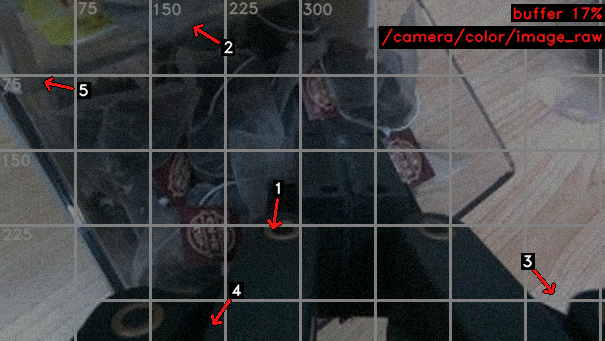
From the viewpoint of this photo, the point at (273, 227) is 0.077 meters away.
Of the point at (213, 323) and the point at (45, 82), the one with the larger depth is the point at (45, 82).
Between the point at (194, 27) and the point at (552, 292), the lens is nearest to the point at (194, 27).
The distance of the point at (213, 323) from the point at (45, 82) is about 0.065 meters.
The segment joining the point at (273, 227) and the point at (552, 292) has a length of 0.191 meters.
